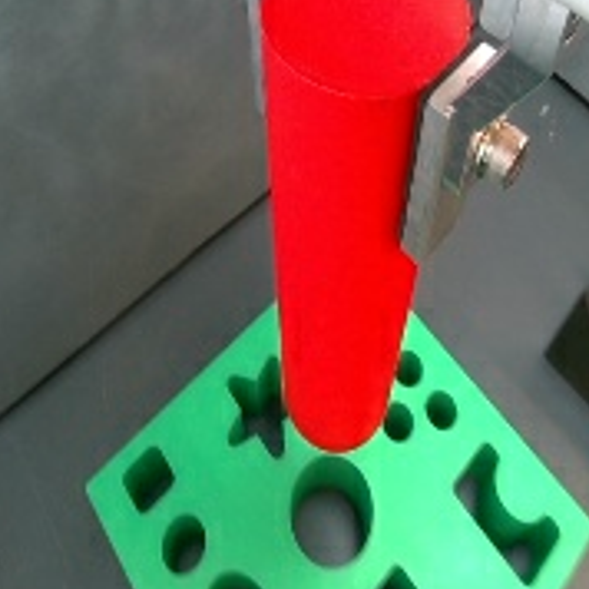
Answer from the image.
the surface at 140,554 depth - 31.9 centimeters
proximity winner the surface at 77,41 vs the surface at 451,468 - The surface at 451,468
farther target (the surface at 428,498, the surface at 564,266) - The surface at 564,266
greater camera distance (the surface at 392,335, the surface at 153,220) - The surface at 153,220
